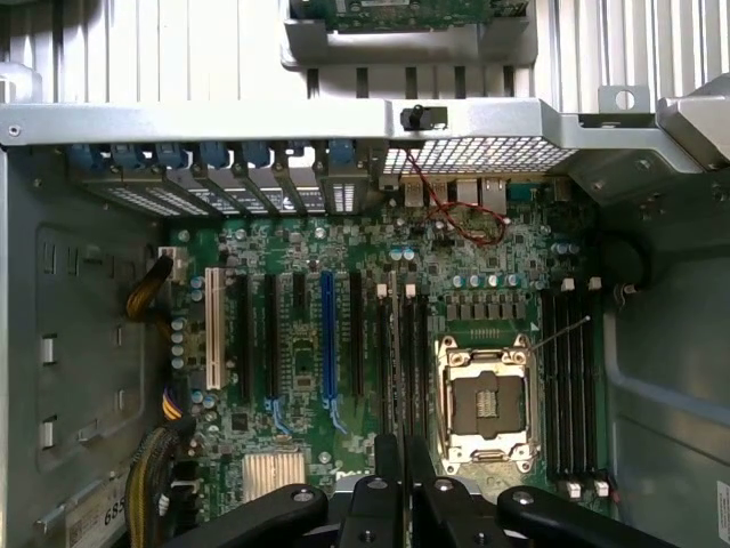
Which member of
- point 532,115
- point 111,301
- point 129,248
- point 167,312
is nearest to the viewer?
point 532,115

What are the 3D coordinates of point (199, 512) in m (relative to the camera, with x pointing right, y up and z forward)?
(-0.119, -0.168, 0.321)

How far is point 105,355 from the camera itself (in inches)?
9.97

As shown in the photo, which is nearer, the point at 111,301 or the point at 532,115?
the point at 532,115

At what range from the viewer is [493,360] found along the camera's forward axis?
33.0cm

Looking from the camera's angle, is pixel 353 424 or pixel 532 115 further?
pixel 353 424

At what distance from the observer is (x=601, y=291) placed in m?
0.34

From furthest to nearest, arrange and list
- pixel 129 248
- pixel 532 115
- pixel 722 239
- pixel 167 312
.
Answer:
1. pixel 167 312
2. pixel 129 248
3. pixel 722 239
4. pixel 532 115

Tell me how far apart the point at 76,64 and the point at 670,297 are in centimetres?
45.6

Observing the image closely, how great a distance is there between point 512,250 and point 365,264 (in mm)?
111

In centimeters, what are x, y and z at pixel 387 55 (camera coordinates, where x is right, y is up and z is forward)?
(1.8, 17.7, 35.4)

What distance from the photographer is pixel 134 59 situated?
351 mm

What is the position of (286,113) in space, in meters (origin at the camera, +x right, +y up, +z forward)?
(-0.032, 0.068, 0.183)

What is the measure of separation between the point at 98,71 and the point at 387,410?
34.5 cm

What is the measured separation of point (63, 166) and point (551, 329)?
0.32 metres

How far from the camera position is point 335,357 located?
32.8 cm

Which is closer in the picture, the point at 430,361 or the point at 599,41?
the point at 430,361

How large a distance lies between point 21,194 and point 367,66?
261mm

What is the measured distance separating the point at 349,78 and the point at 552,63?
0.17 metres

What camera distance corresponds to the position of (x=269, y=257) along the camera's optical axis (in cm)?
33.2

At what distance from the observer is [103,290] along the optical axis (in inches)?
9.92

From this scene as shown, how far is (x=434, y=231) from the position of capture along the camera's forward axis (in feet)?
1.10

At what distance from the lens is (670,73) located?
366 mm
